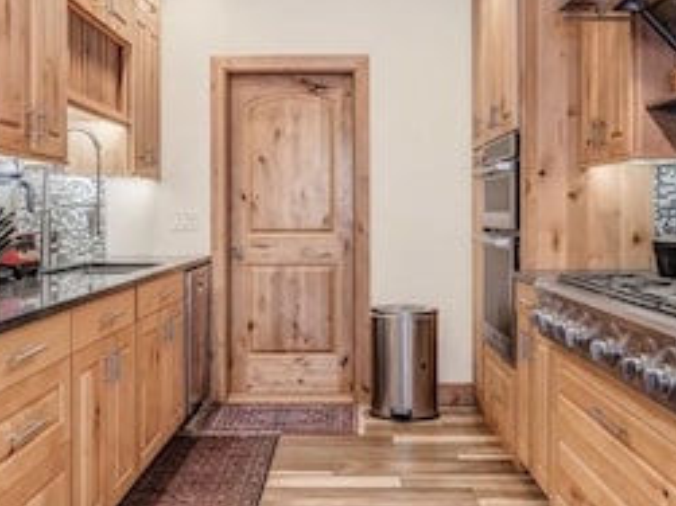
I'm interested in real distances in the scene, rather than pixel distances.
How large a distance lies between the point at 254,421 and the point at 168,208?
140 cm

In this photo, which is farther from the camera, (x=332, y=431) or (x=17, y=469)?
(x=332, y=431)

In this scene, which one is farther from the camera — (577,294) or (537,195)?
(537,195)

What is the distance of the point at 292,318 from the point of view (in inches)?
211

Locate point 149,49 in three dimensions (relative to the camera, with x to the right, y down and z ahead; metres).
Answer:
(-1.07, -1.16, 4.87)

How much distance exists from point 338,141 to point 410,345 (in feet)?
4.48

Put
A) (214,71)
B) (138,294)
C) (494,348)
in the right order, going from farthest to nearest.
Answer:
1. (214,71)
2. (494,348)
3. (138,294)

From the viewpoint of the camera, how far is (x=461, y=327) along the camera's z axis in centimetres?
520

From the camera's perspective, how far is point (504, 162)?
3.98 m

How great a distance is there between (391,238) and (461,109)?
882 millimetres

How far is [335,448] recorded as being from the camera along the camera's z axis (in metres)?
4.25

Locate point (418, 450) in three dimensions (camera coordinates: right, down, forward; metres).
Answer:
(0.39, 0.95, 4.18)

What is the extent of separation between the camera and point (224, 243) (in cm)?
524

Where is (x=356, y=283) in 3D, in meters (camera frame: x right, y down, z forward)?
(0.12, 0.18, 5.24)

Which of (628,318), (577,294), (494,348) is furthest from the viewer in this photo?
(494,348)

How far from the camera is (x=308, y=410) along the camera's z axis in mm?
5023

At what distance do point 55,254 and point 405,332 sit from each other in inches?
75.2

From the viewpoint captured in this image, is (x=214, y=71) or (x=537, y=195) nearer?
(x=537, y=195)

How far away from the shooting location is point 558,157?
374 cm

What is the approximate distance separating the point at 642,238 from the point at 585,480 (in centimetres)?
143

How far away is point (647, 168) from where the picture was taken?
144 inches

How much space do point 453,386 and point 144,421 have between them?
218 centimetres

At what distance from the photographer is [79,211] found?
4452 millimetres
